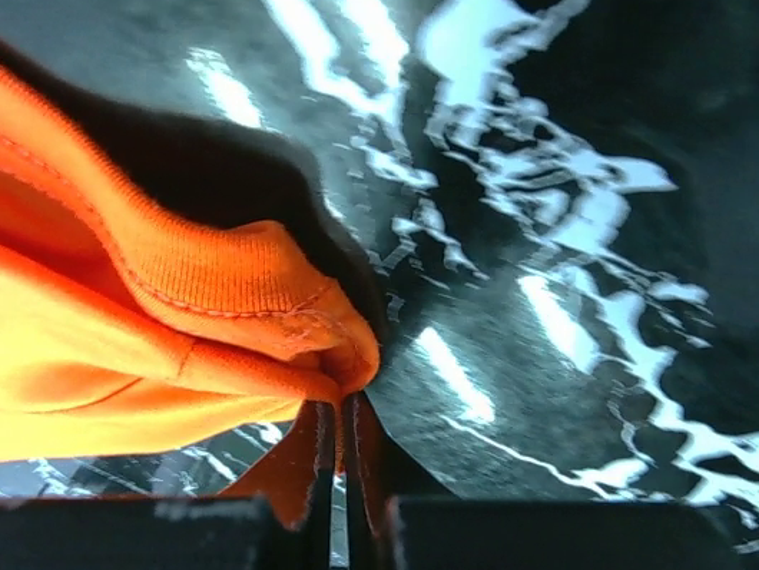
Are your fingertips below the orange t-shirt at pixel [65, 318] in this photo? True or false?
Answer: true
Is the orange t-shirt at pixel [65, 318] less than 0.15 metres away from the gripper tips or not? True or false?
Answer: true
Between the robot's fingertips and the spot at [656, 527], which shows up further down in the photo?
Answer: the spot at [656, 527]
